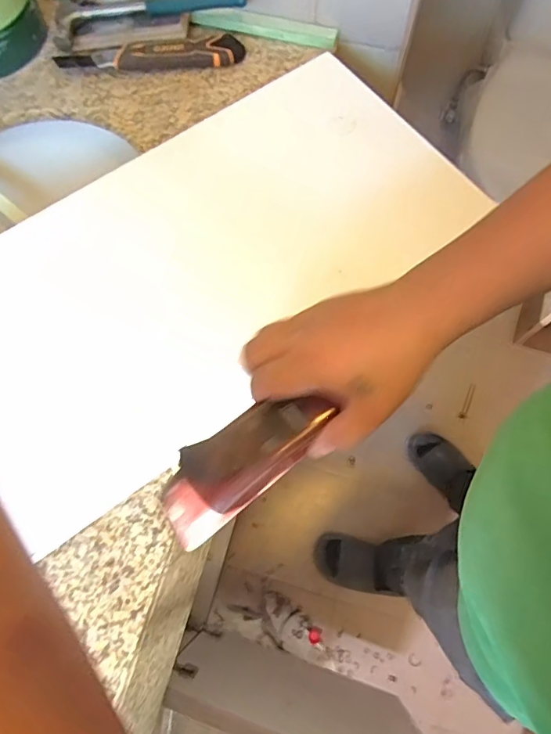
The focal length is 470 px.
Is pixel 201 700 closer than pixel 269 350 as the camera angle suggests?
No

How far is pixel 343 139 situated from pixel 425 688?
1227 millimetres

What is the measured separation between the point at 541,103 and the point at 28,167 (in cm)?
110.8

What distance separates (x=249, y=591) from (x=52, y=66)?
3.858 feet

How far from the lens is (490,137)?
45.11 inches

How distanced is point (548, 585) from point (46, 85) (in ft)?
2.467

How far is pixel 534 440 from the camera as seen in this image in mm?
309

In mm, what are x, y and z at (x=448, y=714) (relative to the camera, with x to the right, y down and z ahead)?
(409, 819, 1113)

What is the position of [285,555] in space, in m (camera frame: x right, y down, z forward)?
(0.027, 0.516, 1.293)

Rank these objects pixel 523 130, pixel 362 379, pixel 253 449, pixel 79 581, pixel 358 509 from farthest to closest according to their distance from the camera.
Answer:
pixel 358 509
pixel 523 130
pixel 79 581
pixel 253 449
pixel 362 379

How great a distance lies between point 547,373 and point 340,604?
865 millimetres

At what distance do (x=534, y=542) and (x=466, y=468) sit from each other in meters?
1.081

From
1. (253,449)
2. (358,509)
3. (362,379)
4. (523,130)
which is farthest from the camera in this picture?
(358,509)

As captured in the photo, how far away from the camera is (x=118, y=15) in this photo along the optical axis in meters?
0.618

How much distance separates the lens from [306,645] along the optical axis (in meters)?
1.165

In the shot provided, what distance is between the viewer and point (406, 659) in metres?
1.162

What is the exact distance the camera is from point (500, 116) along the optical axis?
1120 millimetres

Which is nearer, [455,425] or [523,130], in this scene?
[523,130]

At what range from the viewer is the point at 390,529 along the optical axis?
1.353m

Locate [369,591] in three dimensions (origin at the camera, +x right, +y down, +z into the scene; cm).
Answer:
(23.3, 55.9, 117.5)

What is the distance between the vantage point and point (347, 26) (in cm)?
62.5

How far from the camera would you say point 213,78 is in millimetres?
620

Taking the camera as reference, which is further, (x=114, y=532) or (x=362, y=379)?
(x=114, y=532)
